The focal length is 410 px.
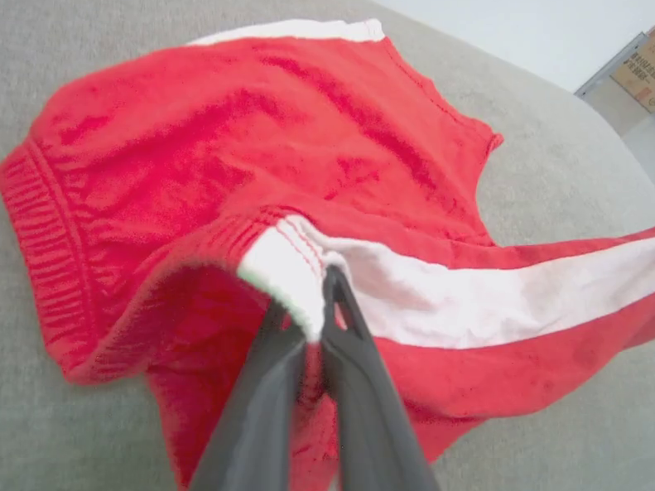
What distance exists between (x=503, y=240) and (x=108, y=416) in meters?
0.262

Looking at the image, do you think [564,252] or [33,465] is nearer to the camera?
[33,465]

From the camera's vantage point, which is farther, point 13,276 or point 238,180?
point 238,180

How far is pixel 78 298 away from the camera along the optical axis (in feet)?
0.462

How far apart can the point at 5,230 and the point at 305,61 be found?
0.195m

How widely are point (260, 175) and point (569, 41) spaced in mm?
1554

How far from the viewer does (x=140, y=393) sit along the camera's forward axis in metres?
0.142

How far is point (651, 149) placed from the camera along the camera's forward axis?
2.072 m

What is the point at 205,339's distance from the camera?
143 mm

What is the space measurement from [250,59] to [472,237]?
175 mm

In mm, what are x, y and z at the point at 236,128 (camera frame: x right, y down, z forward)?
(-48, -61, 209)

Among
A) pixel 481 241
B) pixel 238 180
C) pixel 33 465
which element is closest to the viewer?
pixel 33 465

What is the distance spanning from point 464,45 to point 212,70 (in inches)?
14.30

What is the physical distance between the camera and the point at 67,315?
0.447 feet

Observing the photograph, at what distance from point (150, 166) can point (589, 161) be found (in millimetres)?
470

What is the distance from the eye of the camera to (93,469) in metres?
0.126

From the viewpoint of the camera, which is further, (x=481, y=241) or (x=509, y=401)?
(x=481, y=241)

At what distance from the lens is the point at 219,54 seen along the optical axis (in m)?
0.224

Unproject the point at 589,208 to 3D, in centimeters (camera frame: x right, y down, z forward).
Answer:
(24.2, -3.5, 39.1)

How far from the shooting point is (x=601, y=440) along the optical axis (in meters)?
0.265

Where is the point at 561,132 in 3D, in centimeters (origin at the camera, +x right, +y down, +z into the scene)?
(25.9, -12.7, 46.8)

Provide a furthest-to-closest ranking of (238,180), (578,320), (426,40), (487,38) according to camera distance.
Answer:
1. (487,38)
2. (426,40)
3. (578,320)
4. (238,180)

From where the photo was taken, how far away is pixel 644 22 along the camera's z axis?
53.15 inches
